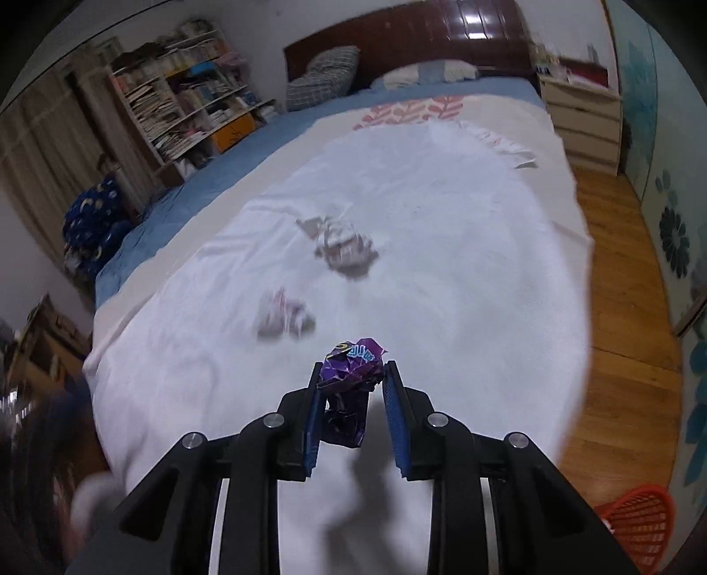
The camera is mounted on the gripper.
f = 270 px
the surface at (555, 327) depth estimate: 156 millimetres
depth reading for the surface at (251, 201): 521 millimetres
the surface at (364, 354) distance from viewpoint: 110 millimetres
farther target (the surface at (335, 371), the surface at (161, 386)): the surface at (161, 386)
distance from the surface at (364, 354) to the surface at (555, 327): 148 millimetres
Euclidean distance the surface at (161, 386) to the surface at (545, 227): 412 millimetres
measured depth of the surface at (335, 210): 376 millimetres
